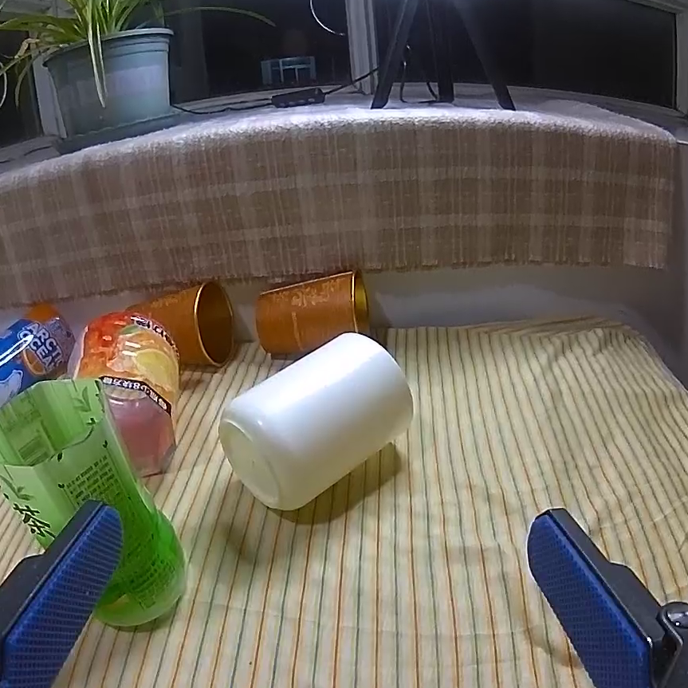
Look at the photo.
**depth from camera for the white cup**
9.9 in

**What's the range from the camera to the striped cloth at <315, 190>?**
14.6 in

**Check the length of the white cup.**
4.4 in

